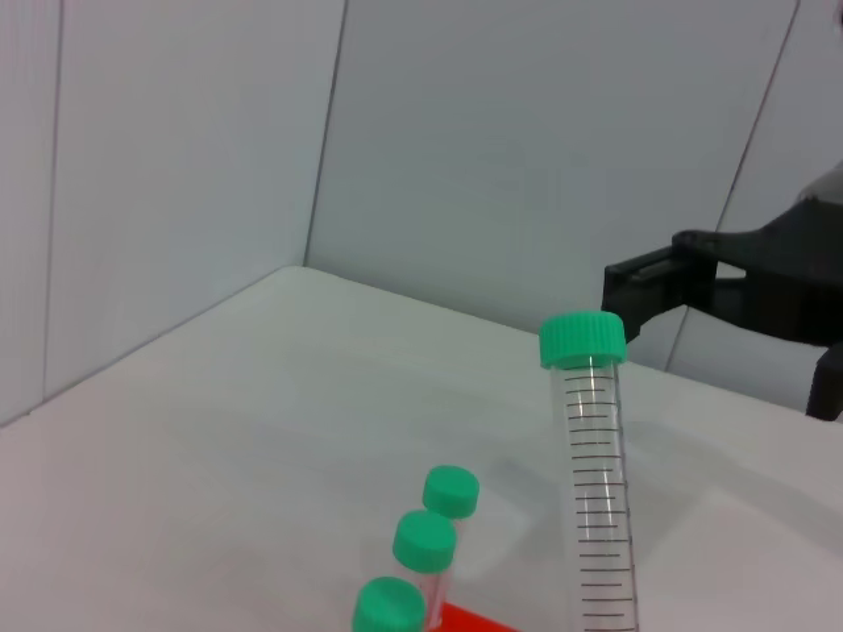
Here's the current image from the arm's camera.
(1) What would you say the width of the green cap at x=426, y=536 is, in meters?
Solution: 0.020 meters
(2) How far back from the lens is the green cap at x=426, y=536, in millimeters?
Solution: 268 millimeters
